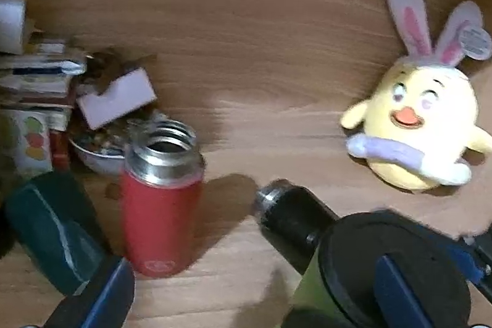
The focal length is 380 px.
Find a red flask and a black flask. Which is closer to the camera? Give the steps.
Red flask: pixel (162, 205), depth ≈ 25.7 cm
Black flask: pixel (295, 227), depth ≈ 31.8 cm
Comparison: 25.7 < 31.8
Answer: red flask
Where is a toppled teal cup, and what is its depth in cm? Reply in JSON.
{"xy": [57, 236], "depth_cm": 24.6}
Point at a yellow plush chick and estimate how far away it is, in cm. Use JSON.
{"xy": [421, 125], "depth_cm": 43.9}
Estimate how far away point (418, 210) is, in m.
0.481
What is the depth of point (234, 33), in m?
0.430
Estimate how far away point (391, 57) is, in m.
0.527
